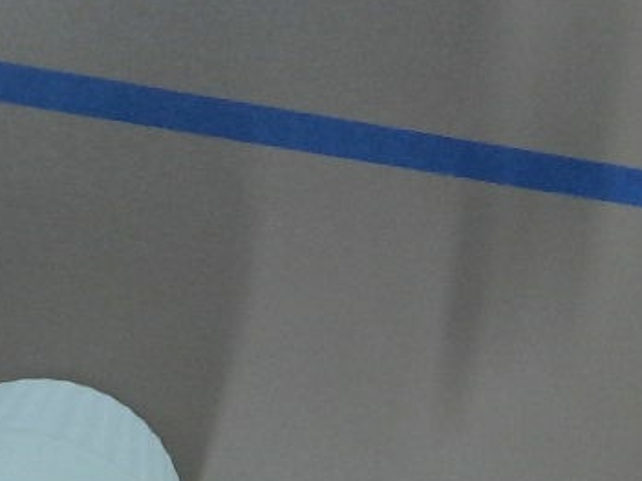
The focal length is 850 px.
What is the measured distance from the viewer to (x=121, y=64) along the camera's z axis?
210mm

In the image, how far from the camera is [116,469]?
159mm

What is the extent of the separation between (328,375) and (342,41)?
0.285 ft

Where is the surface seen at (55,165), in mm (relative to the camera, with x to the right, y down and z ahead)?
(-67, -19, 208)

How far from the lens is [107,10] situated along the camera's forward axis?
20.8cm

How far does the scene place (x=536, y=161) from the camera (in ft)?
0.757

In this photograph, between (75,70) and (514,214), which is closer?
(75,70)

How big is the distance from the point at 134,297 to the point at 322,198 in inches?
2.17

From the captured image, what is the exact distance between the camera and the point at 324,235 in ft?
0.727

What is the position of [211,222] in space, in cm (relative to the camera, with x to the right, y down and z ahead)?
(-2.8, -0.5, 21.6)

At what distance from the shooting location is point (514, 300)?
232mm

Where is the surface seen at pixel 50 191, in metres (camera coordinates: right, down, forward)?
(-0.068, -0.013, 0.208)

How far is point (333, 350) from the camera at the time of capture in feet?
0.735

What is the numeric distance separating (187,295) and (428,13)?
0.312 feet

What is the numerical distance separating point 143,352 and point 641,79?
0.149 meters

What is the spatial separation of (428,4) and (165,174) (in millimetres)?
80

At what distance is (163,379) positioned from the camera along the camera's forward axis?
0.710ft

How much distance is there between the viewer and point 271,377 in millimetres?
222

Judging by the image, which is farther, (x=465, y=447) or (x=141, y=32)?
(x=465, y=447)

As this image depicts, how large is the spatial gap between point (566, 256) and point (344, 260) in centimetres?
5.9

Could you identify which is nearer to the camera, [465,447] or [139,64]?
[139,64]
